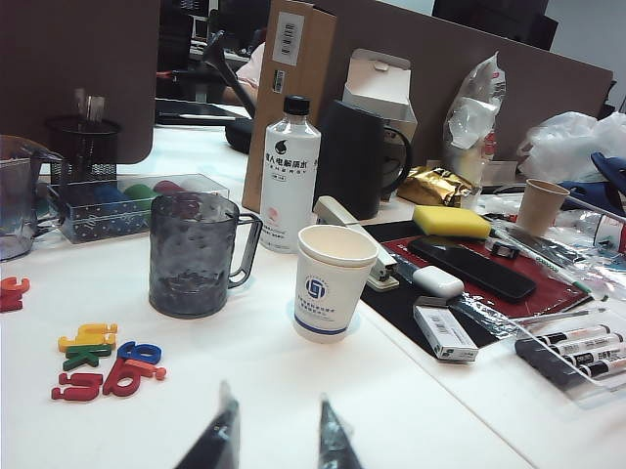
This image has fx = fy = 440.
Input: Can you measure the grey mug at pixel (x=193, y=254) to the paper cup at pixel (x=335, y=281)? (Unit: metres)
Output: 0.125 metres
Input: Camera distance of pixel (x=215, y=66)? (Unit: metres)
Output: 0.653 metres
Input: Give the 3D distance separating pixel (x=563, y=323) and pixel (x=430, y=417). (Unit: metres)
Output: 0.279 metres
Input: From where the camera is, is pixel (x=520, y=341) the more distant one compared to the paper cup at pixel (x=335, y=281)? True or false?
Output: true
